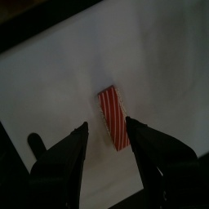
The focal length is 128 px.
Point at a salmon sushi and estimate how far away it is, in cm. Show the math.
Position in the image: (113, 117)
Edge pixels: (105, 121), (125, 114)
Span in pixels = sqrt((125 - 105)^2 + (121 - 114)^2) = 21 px
Actual span ≈ 3.2 cm
Depth = focal length * actual span / span in pixels = 128 * 3.2 / 21 = 19.5 cm
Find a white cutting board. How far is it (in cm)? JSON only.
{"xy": [49, 73], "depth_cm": 19.8}
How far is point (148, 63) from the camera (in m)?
0.212
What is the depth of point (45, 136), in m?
0.229
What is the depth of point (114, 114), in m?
0.202
